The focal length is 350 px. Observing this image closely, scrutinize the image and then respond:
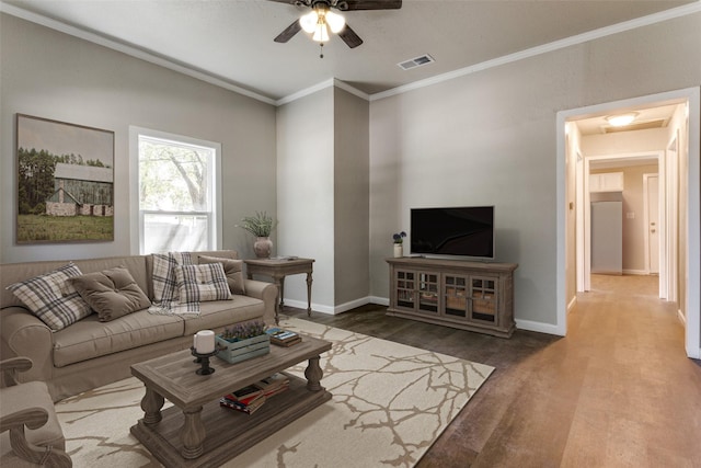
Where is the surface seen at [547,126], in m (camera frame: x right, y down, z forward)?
(2.08, -1.14, 3.75)

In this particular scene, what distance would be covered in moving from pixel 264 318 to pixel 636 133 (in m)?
6.60

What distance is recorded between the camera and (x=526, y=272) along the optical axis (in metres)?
3.91

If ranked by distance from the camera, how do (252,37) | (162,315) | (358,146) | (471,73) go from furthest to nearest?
(358,146), (471,73), (252,37), (162,315)

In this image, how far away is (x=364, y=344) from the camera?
3438 mm

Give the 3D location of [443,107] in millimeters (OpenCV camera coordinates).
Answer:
(1182, -1608, 4520)

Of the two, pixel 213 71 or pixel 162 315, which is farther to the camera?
pixel 213 71

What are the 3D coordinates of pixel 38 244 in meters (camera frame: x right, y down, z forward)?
(-2.77, 0.10, 3.15)

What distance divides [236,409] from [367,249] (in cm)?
341

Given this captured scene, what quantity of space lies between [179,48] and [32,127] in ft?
5.12

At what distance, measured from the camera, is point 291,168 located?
5156 mm

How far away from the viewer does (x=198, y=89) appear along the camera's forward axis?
436 centimetres

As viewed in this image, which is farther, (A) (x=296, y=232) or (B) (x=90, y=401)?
(A) (x=296, y=232)

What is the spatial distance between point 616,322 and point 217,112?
551cm

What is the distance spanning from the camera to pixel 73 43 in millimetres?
3365

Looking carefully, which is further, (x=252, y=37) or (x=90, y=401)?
(x=252, y=37)

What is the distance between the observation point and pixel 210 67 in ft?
13.8

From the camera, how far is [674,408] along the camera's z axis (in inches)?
88.8

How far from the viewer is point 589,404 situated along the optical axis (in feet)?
7.54

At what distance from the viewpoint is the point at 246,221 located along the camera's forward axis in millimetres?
4898

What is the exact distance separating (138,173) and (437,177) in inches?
138

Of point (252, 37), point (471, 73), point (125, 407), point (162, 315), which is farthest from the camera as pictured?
point (471, 73)

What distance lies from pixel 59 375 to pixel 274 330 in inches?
55.7
